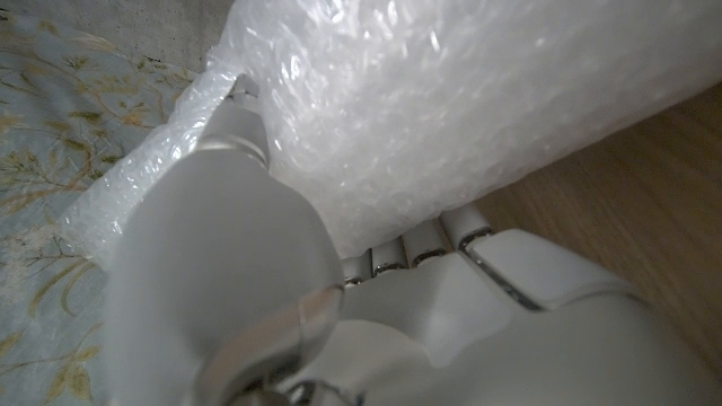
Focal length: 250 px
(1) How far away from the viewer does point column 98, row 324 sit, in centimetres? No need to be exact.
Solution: 31cm
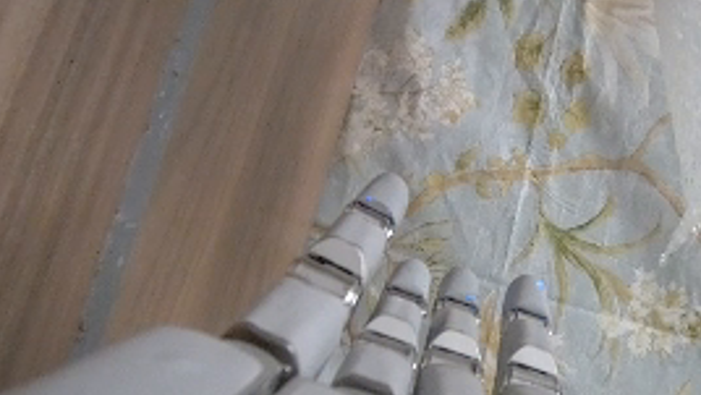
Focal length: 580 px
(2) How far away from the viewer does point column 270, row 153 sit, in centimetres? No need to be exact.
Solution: 41cm
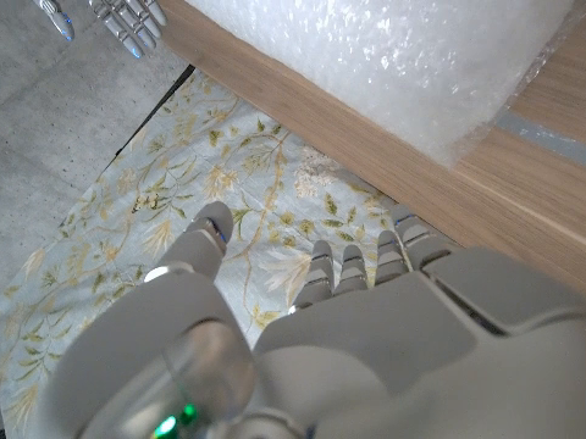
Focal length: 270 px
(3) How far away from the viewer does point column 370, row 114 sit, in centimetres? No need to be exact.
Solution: 18cm
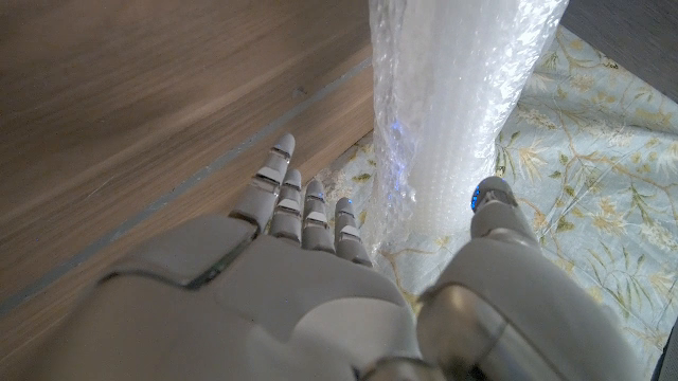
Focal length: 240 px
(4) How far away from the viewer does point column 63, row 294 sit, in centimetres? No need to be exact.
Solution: 27cm
